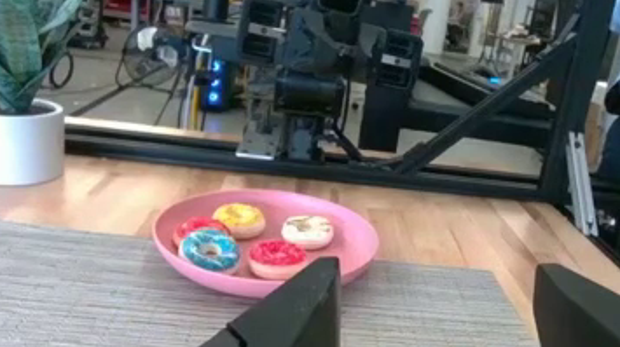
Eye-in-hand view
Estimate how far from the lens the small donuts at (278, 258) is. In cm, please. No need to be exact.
Around 50 cm.
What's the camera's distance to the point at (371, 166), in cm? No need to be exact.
78 cm.
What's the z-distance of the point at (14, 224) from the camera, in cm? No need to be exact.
About 56 cm.
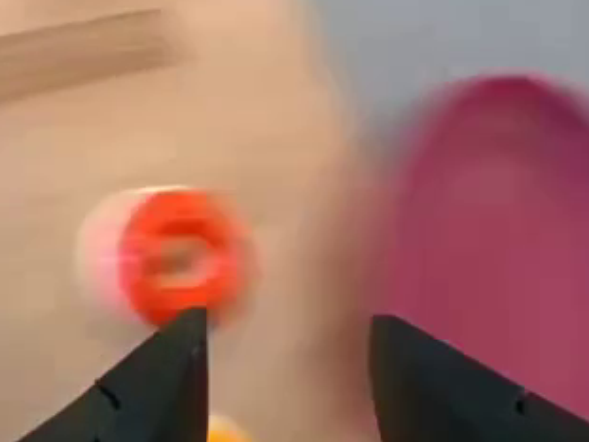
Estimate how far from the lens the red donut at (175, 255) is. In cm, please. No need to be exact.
Around 20 cm.
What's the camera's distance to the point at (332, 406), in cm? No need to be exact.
22 cm.
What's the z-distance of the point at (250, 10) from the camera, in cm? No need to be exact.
About 23 cm.
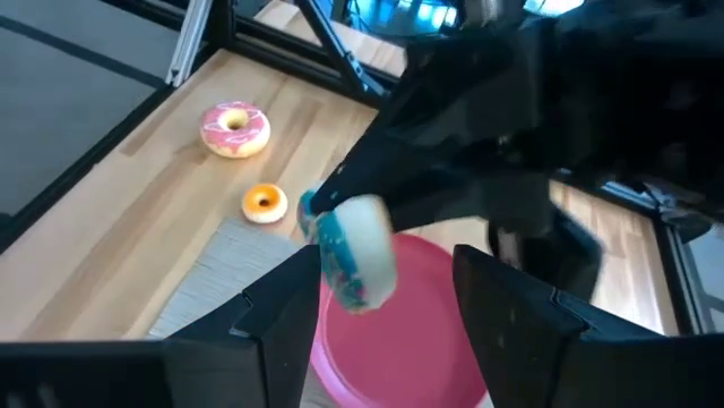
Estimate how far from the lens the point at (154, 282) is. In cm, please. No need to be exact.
Around 35 cm.
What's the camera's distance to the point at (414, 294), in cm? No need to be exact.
40 cm.
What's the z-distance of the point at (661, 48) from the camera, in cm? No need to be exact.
About 10 cm.
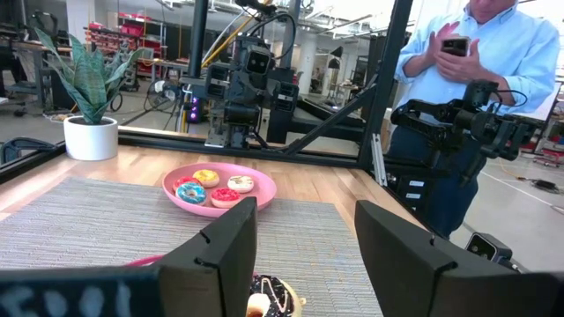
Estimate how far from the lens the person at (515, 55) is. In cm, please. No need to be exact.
Around 79 cm.
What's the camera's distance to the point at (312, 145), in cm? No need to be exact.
90 cm.
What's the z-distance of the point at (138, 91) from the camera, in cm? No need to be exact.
About 378 cm.
